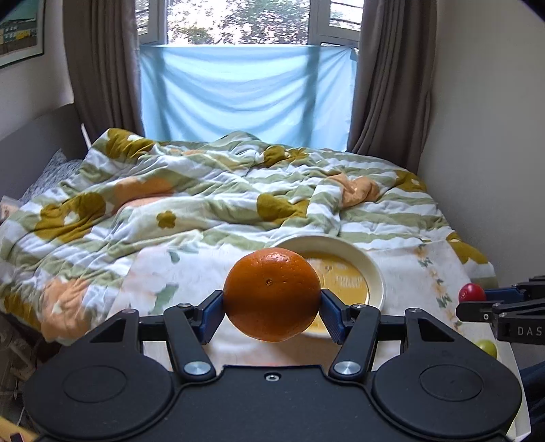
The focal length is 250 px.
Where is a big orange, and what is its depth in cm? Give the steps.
Pixel: (271, 289)
Opposite edges: (226, 279), (318, 309)
Span in pixels = √((318 - 226)² + (309 - 279)²) = 97 px
True span ≈ 5.2 cm
Distance from the camera = focal length × true span / span in pixels = 250 × 5.2 / 97 = 13.4 cm
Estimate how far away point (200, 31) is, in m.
1.07
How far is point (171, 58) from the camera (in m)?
1.15
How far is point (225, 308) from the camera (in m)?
0.13
